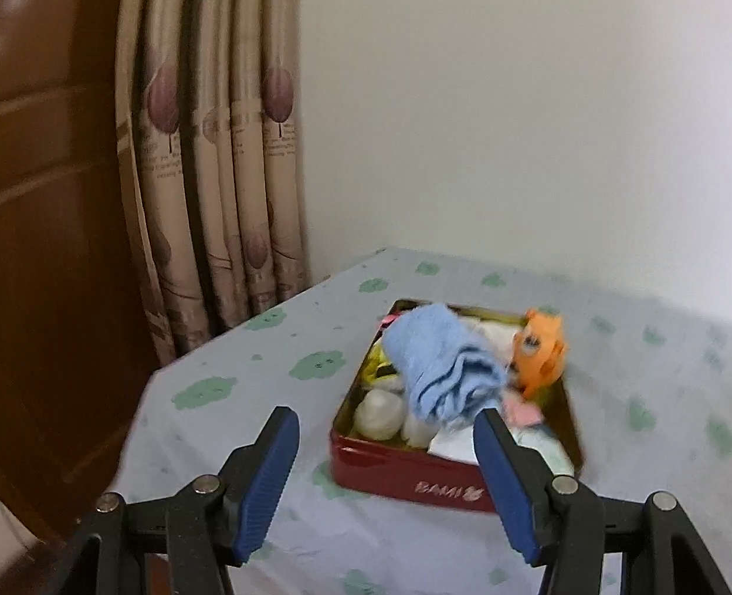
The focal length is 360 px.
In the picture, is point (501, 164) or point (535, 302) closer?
point (535, 302)

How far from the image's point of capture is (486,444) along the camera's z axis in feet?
0.330

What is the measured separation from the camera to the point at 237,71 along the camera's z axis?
0.638 m

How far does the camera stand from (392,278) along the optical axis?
634 mm

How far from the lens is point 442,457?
8.11 inches

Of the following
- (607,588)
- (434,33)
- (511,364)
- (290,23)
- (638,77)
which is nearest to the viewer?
(607,588)

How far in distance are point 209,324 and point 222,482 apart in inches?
29.73

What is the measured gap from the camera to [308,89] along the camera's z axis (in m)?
0.755

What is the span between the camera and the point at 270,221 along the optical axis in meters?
0.849

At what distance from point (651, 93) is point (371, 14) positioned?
0.582m

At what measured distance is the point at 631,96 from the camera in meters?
0.431

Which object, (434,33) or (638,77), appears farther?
(434,33)

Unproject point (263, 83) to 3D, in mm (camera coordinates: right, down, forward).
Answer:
(-242, -495, 706)

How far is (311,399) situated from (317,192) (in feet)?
2.085

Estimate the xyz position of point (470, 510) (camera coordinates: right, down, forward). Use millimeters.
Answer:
(74, 152, 219)

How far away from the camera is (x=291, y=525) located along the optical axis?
23.0 centimetres

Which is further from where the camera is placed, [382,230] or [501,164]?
[382,230]

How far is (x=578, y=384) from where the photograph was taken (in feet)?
1.158

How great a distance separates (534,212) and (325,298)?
0.419m

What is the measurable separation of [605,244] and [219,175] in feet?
2.563

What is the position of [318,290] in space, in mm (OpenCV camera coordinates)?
(-76, -12, 576)

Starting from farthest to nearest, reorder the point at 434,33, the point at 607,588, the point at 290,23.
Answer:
the point at 290,23 → the point at 434,33 → the point at 607,588

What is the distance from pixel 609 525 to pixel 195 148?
30.58 inches
